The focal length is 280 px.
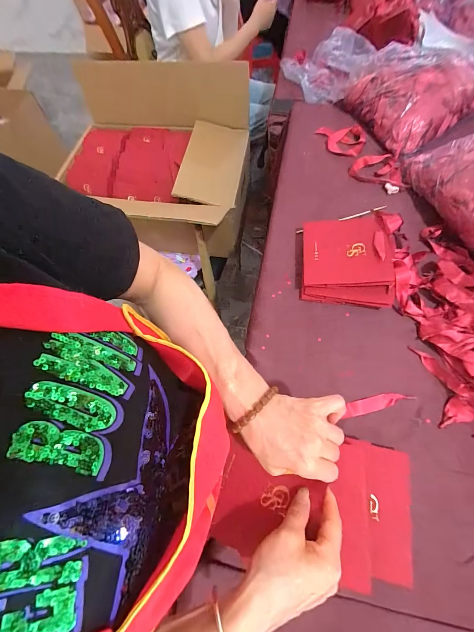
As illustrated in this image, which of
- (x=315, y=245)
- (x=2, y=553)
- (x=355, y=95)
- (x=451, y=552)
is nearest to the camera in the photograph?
(x=2, y=553)

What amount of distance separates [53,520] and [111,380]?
0.070 metres

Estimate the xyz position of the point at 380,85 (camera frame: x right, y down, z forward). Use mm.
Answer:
(323, -519, 640)

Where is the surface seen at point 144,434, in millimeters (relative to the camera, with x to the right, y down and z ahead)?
(-56, 72, 172)

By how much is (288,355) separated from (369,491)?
0.207 meters

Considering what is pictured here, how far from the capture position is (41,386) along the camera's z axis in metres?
0.145

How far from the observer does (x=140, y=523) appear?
0.531 feet

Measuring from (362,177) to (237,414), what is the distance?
0.603 metres

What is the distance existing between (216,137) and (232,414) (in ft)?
3.135

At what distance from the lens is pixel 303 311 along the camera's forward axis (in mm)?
501

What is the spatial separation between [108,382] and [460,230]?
603 millimetres

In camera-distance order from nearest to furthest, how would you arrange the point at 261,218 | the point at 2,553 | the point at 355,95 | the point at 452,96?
1. the point at 2,553
2. the point at 452,96
3. the point at 355,95
4. the point at 261,218

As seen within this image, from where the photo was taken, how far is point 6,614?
123 mm

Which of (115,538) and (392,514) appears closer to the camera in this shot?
(115,538)

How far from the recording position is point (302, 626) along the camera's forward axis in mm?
329

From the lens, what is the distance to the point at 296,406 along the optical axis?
28.4 cm

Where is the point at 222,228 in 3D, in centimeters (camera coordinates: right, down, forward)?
(-4.8, -28.8, 93.9)

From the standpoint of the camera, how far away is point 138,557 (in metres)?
0.159

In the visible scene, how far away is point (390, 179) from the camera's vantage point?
0.628m

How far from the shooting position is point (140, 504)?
16.4 centimetres

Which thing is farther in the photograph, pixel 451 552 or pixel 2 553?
pixel 451 552

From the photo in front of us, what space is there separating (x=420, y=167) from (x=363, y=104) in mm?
242

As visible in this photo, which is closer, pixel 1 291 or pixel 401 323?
pixel 1 291
